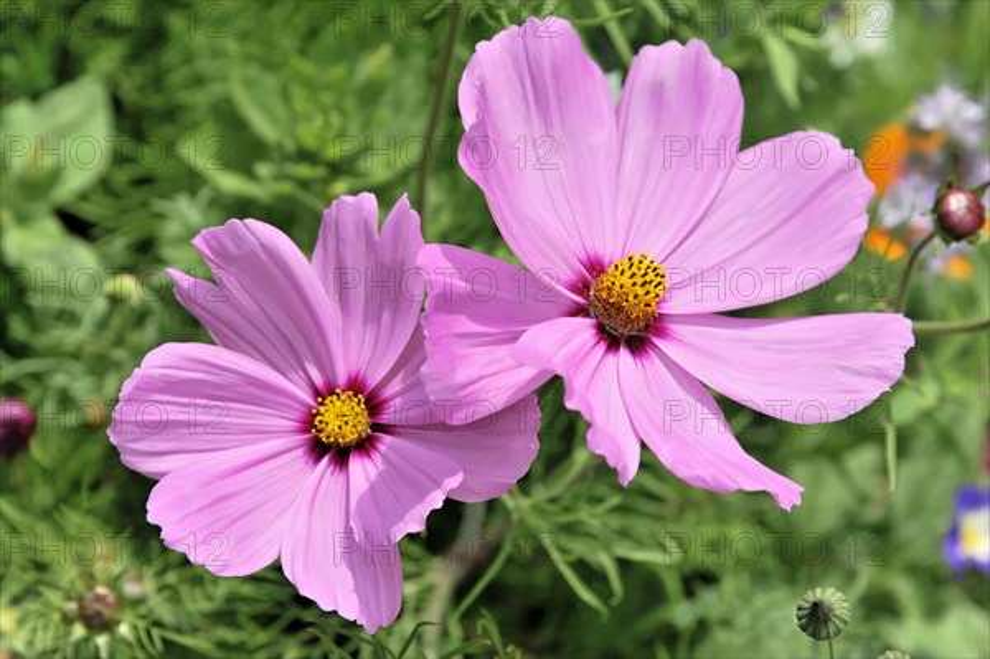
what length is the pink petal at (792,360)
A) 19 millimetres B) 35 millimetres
B
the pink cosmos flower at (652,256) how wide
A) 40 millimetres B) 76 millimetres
B
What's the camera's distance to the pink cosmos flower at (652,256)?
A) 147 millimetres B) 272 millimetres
B
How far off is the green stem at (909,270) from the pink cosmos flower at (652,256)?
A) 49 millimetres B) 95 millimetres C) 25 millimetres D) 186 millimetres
A
